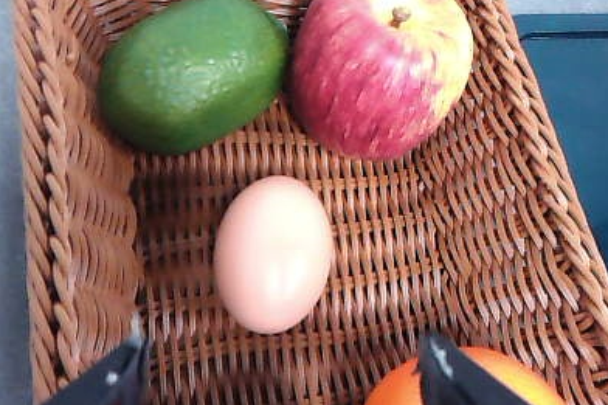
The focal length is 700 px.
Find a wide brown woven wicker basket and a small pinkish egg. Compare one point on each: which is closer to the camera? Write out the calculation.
Wide brown woven wicker basket: at (464, 241), depth ≈ 29.6 cm
Small pinkish egg: at (275, 233), depth ≈ 25.1 cm
Comparison: 25.1 < 29.6
Closer: small pinkish egg
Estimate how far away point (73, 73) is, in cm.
26.1
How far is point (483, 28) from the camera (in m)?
0.304
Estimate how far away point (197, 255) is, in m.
0.283
